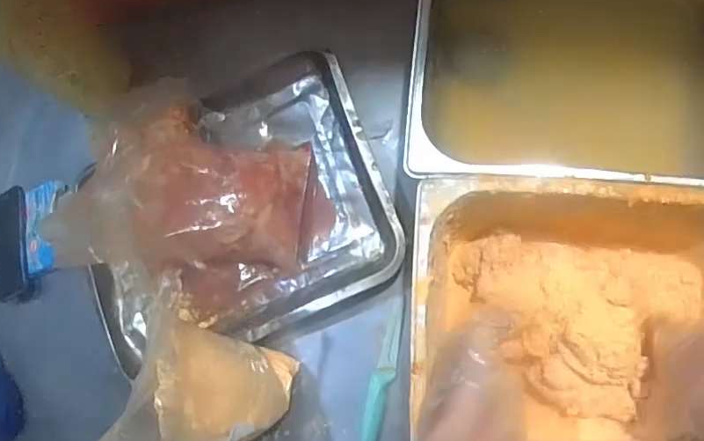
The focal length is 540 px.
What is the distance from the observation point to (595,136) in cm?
52.6

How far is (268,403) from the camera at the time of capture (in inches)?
21.20

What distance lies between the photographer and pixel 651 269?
50.9 centimetres

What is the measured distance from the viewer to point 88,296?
0.62 m

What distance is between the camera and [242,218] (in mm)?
560

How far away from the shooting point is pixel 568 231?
51.3 centimetres

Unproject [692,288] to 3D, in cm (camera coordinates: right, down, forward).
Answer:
(35.5, 6.5, 48.7)

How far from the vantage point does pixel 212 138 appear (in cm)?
65.9

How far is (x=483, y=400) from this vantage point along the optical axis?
37.1cm

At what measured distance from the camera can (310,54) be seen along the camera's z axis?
24.86 inches
